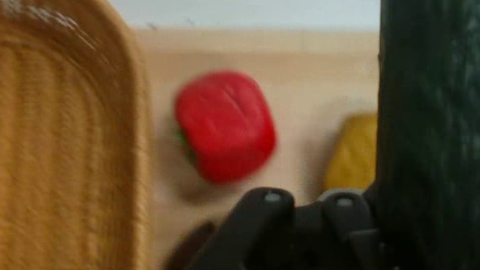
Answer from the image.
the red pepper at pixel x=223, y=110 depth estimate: 413 mm
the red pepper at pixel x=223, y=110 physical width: 58 mm
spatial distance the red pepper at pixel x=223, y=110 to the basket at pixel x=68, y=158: 128 mm
